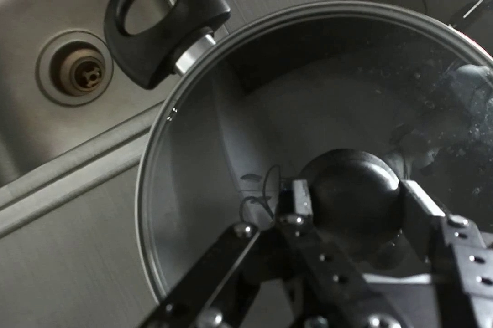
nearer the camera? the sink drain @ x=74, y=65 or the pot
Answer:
The pot
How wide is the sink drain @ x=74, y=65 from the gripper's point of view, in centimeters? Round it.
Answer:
11 centimetres
